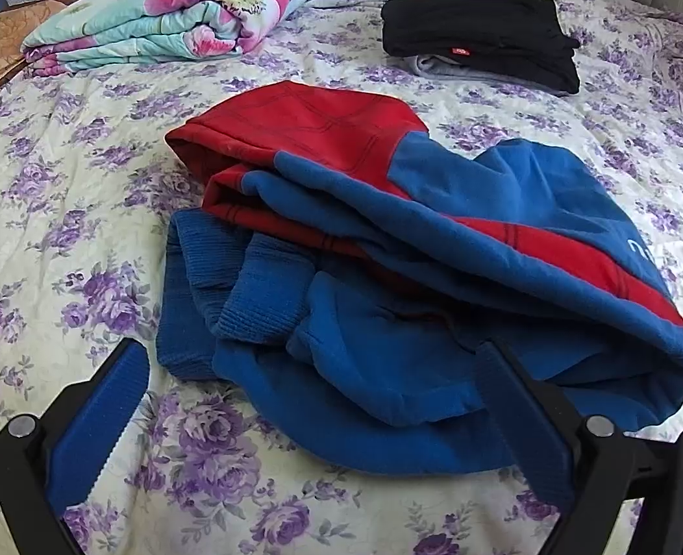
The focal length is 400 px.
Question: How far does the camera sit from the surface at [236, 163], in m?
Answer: 0.186 m

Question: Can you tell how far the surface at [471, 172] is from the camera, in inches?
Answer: 7.1 in

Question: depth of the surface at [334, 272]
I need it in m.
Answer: 0.170 m

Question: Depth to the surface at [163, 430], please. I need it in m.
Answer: 0.152 m

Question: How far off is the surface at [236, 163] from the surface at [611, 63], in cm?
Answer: 73.9 cm

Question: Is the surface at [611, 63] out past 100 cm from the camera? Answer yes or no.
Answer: No

